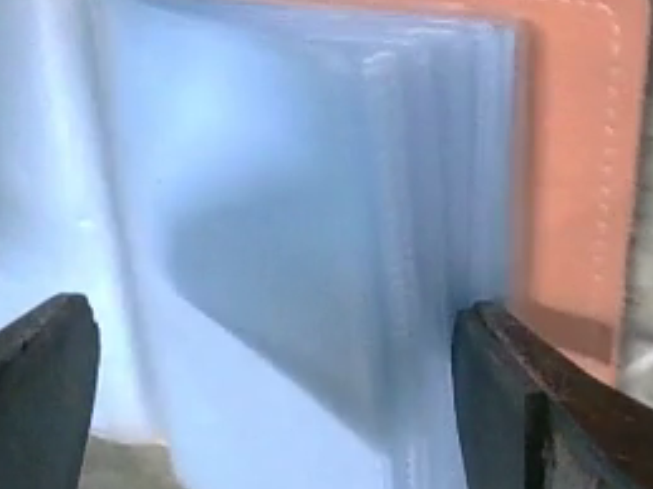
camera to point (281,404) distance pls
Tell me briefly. Somewhere near 17.0 centimetres.
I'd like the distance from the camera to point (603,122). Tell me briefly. Roughly 14.0 centimetres.
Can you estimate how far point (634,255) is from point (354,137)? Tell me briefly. About 4.8 centimetres.
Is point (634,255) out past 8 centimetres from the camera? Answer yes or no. Yes.
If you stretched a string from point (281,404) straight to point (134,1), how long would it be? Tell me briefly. approx 7.1 centimetres
